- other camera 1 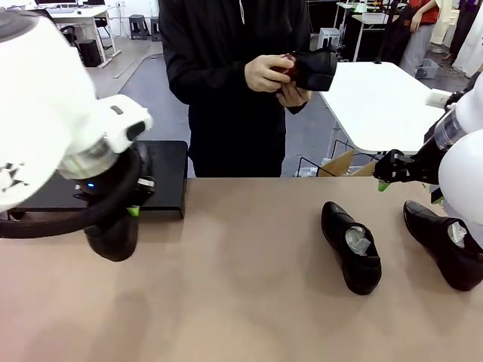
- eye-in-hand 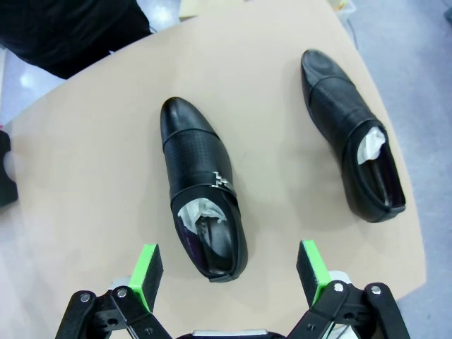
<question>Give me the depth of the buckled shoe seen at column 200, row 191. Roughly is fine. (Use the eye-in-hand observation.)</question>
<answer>Roughly 0.29 metres.</answer>
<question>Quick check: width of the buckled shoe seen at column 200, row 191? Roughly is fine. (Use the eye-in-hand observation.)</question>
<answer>0.08 metres, roughly.</answer>
